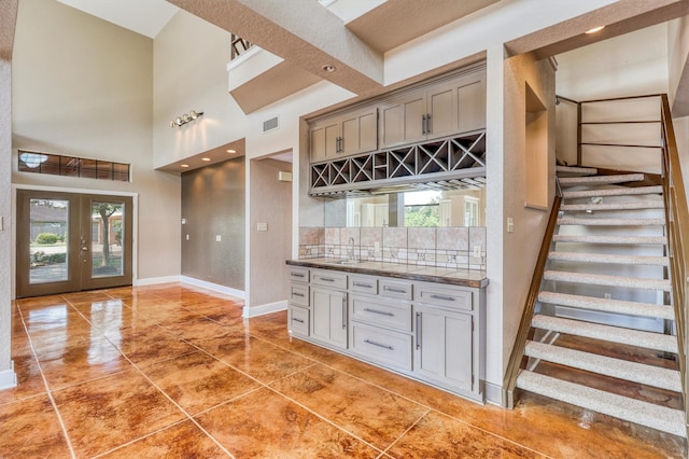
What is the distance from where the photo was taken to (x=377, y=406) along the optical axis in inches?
97.7

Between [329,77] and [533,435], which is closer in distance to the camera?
[533,435]

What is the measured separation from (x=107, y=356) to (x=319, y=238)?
2.61 metres

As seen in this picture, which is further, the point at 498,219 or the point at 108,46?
the point at 108,46

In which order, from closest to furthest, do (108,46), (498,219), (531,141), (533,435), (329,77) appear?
(533,435)
(498,219)
(329,77)
(531,141)
(108,46)

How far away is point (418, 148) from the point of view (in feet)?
10.7

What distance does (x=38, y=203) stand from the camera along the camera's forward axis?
20.6 ft

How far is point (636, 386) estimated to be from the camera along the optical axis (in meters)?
2.70

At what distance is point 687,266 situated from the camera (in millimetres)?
2080

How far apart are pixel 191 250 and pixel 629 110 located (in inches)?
329

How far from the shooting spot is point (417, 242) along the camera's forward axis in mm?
3664

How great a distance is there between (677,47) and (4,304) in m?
6.67

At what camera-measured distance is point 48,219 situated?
21.1 feet

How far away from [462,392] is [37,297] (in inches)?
297

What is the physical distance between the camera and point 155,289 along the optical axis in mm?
7137

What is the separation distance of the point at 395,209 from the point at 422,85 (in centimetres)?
136

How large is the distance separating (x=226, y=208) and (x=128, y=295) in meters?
2.48

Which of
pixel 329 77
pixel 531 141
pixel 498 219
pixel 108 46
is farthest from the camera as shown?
pixel 108 46

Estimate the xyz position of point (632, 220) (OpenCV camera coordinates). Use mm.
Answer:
(2826, -90, 3301)

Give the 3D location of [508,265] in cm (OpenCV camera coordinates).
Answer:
(129, 28, 265)

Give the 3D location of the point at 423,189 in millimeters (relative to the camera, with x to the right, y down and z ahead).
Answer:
(855, -436, 3635)

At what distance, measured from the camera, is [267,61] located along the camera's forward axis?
3.67 meters

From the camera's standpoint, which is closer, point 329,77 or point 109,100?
point 329,77
